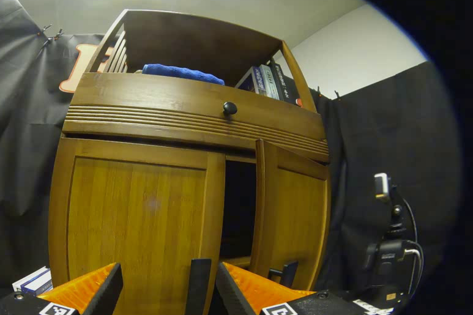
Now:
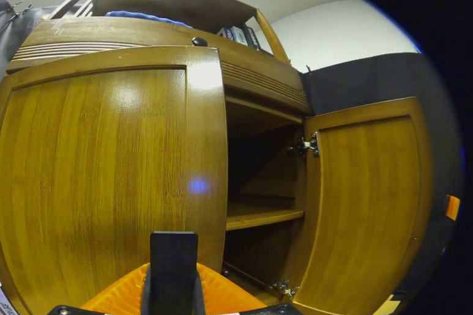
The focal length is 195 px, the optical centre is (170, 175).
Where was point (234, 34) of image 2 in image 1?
[263, 74]
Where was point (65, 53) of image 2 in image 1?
[113, 120]
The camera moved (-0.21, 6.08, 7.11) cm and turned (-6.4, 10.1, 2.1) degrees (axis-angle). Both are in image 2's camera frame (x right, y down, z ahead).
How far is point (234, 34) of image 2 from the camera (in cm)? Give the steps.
Same point in image 1: (263, 74)
Lens distortion: too large to triangulate
Estimated depth: about 42.7 cm
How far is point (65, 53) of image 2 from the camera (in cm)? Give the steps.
Same point in image 1: (113, 120)
Lens distortion: too large to triangulate
Estimated depth: about 18.4 cm
